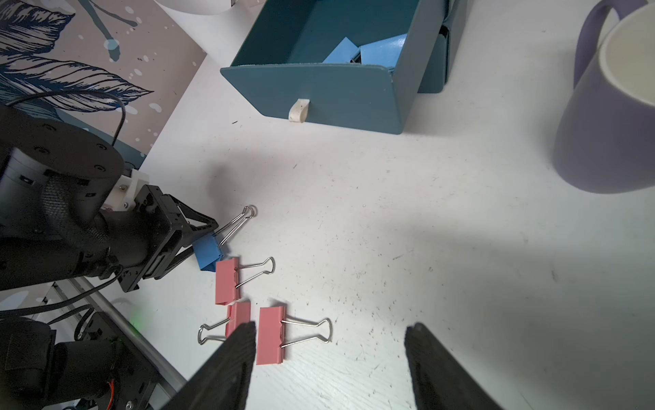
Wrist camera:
- If someone said the pink binder clip at (x=271, y=343) is to the right of the mug at (x=592, y=144) in this photo, would they be wrong?
- yes
- A tray lid slides in from the camera's right side. Which is hidden last: the mug at (x=592, y=144) or the pink binder clip at (x=271, y=343)?
- the pink binder clip
- If the photo is rotated 90 degrees clockwise, which ends up farther left: the mug at (x=592, y=144) or the pink binder clip at (x=271, y=343)?
- the pink binder clip
- In a camera coordinate system whose z axis points into the scene, would the pink binder clip at (x=271, y=343) sit at a higher z than the mug at (x=592, y=144)?
- yes
- In a NumPy image array indexed as img[row, col] with row 0 at the top, is the row index of the pink binder clip at (x=271, y=343) smaller than that of the mug at (x=592, y=144)?
- no
- Which wording, farther from or closer to, turns 'the mug at (x=592, y=144) is ___ the lens than the pink binder clip at (x=271, y=343)' into a correct statement?
- closer to
